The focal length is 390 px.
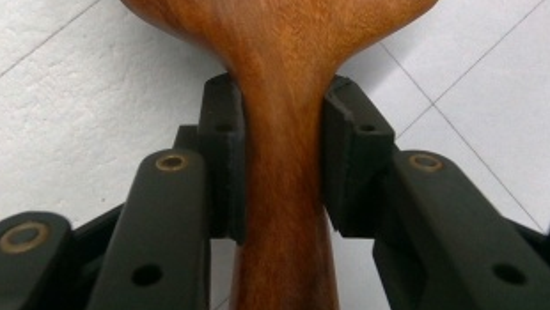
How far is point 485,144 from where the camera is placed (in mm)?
129

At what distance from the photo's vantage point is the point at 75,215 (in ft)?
0.359

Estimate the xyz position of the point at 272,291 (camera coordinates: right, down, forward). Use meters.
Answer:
(-0.001, 0.029, 0.082)

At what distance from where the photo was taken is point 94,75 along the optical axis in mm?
111

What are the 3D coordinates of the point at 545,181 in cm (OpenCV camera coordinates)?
(8.9, 0.9, 13.2)

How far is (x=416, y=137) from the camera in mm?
126

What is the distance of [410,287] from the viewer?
71 millimetres

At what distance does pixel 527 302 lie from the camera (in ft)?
0.163

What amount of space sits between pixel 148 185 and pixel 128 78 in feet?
0.185

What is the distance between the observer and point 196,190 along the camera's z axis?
0.224 ft

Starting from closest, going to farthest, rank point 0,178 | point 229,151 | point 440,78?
1. point 229,151
2. point 0,178
3. point 440,78

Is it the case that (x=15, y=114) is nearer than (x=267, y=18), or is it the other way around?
(x=267, y=18)

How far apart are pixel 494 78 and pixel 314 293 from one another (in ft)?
0.316

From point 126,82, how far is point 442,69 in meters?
0.100

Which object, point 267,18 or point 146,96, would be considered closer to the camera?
point 267,18

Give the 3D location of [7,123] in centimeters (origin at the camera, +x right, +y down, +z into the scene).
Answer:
(-7.8, -0.9, 10.7)

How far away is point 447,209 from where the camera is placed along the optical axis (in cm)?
6.5

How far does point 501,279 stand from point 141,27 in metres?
0.109

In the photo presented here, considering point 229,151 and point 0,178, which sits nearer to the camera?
point 229,151

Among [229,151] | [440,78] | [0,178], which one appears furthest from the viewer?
[440,78]

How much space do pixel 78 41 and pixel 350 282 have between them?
0.111 m

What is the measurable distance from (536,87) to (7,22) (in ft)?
0.555

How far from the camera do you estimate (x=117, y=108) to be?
0.112 m
